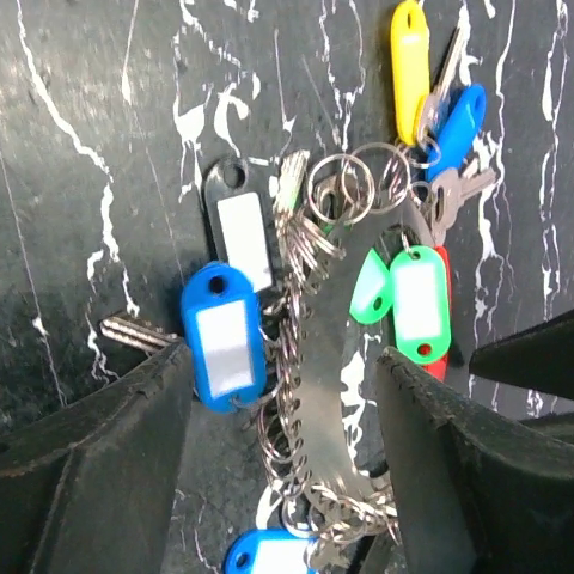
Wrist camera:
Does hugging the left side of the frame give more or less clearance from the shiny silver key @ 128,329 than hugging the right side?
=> Less
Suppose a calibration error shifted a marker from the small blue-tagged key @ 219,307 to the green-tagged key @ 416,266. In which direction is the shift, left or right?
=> Right
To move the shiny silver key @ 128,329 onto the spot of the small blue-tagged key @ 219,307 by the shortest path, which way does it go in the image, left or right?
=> Right
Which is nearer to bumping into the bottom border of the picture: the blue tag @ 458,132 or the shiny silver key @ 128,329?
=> The shiny silver key
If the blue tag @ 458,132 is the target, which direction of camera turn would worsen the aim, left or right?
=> Left
